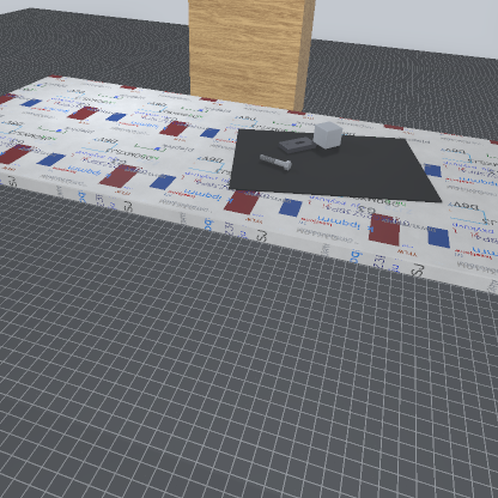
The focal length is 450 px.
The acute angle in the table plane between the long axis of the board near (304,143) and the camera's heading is 59°.
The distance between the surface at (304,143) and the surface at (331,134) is 2.2 inches.
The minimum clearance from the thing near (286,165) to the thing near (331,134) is 4.7 inches.
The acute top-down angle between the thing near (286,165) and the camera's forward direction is 60°.
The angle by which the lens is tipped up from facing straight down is 52°.
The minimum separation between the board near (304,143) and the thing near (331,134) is 0.4 inches.
